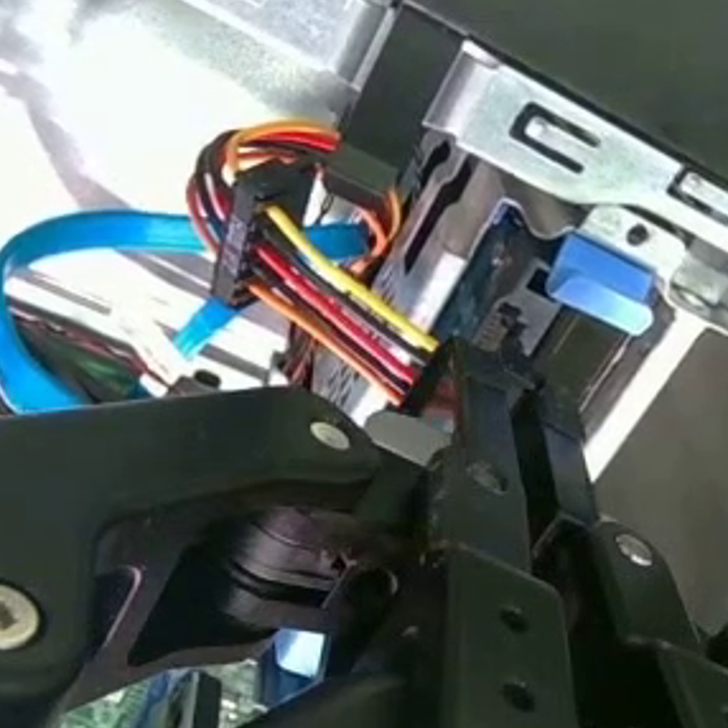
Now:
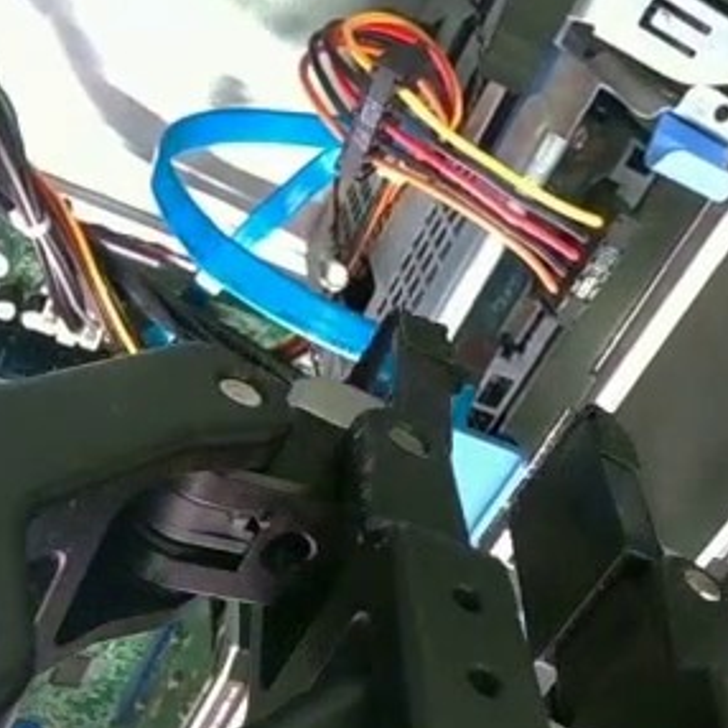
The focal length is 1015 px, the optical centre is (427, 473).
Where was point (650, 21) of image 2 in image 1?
[524, 131]
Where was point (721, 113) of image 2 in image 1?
[634, 234]
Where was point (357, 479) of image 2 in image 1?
on the gripper
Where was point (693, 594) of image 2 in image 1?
on the gripper
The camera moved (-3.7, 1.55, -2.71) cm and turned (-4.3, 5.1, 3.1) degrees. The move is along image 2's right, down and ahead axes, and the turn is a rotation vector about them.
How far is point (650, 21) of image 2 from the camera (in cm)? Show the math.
Match in image 1: (524, 131)
Lens distortion: small
Without the rotation = (524, 131) rotated by (4.3, -5.1, -3.1) degrees = (414, 43)
Parallax in x = 414 - 650 = -236 px
Pixels from centre = 414 - 427 = -13 px
Depth = (focal length * move right - pixels from centre * move ahead) / parallax = (1015 * (-3.7) - (-13) * (-2.71)) / (-236) = (-3755.5 - 35.23) / (-236) = -3790.73 / (-236) = 16.1 cm
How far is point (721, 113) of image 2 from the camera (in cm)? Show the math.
Match in image 1: (634, 234)
Lens distortion: small
Without the rotation = (634, 234) rotated by (4.3, -5.1, -3.1) degrees = (529, 147)
Parallax in x = 529 - 721 = -192 px
Pixels from centre = 529 - 427 = 102 px
Depth = (focal length * move right - pixels from centre * move ahead) / parallax = (1015 * (-3.7) - 102 * (-2.71)) / (-192) = (-3755.5 - (-276.42)) / (-192) = -3479.08 / (-192) = 18.1 cm
